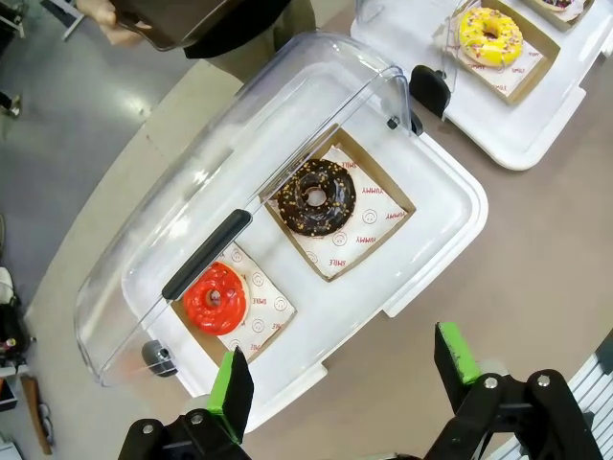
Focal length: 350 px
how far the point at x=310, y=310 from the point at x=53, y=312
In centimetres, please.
They're about 201.6 cm apart.
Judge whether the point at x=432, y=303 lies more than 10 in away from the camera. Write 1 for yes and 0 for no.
1
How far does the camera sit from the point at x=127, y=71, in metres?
It's roughly 1.661 m from the lens.
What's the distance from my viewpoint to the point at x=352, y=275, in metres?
Depth: 0.406 m.
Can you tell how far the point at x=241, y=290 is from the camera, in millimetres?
I'd say 417 mm.
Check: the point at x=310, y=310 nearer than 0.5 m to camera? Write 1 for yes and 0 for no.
1
